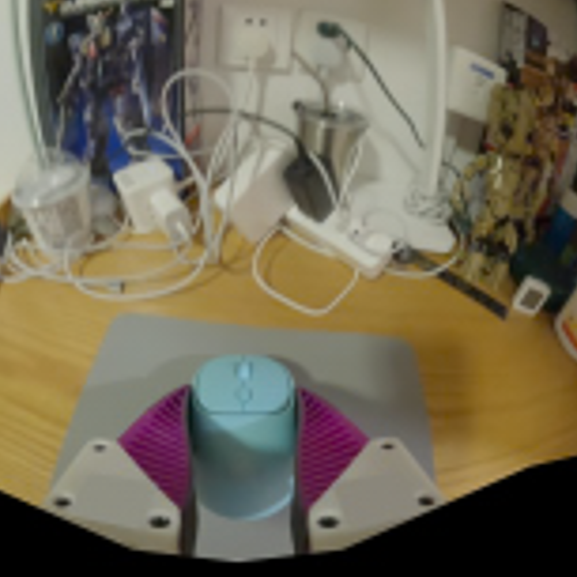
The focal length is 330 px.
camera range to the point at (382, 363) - 26.3 centimeters
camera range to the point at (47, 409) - 18.7 centimeters
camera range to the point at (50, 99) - 27.6 centimeters
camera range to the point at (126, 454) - 9.1 centimeters
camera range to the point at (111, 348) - 23.7 centimeters
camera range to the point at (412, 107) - 37.7 centimeters
